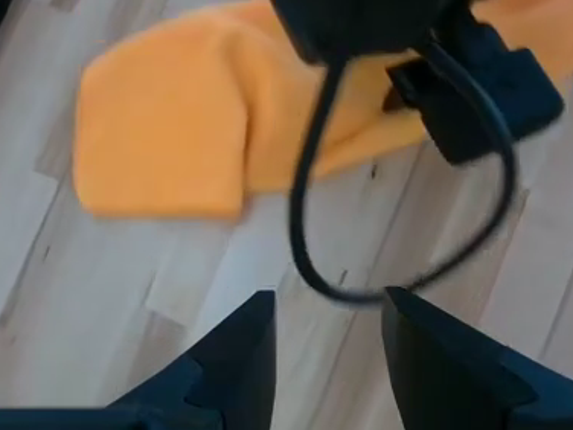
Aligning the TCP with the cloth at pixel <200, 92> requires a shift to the left.
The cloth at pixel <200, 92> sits 13.4 inches from the camera.
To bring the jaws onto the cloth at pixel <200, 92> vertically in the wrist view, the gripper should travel 1.0 inches up.
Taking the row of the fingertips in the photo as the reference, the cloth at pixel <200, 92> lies above it.
